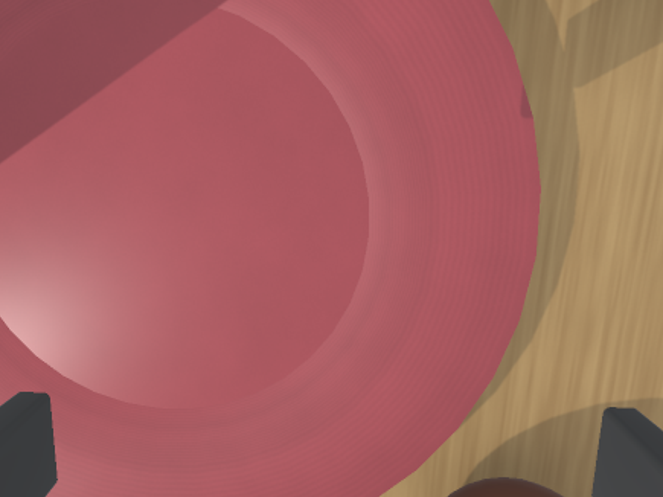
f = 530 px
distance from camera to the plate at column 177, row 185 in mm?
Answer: 180 millimeters
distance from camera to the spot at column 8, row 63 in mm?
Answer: 173 millimeters
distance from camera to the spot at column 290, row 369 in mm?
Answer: 195 millimeters
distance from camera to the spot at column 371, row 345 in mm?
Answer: 187 millimeters
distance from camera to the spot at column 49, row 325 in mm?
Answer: 194 millimeters
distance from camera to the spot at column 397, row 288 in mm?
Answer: 182 millimeters
